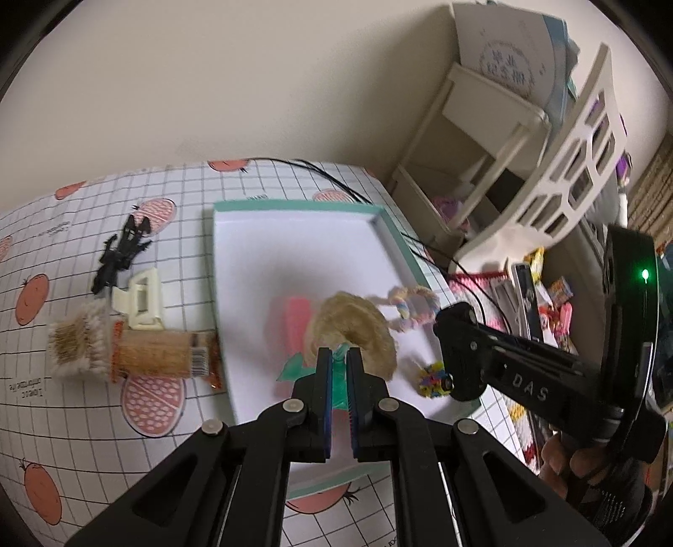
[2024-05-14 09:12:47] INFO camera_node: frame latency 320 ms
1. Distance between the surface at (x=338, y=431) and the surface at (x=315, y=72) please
0.480 m
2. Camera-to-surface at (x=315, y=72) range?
0.304 m
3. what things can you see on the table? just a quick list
a white tray, a pack of toothpicks, a tan fuzzy ring, a beaded band, a pale yellow clip, a small black object
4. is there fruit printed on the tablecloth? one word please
yes
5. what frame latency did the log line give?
320 ms
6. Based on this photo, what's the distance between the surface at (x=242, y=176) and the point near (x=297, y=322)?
0.255 m
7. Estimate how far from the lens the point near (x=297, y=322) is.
0.217 m
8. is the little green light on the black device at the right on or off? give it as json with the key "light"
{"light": "on"}
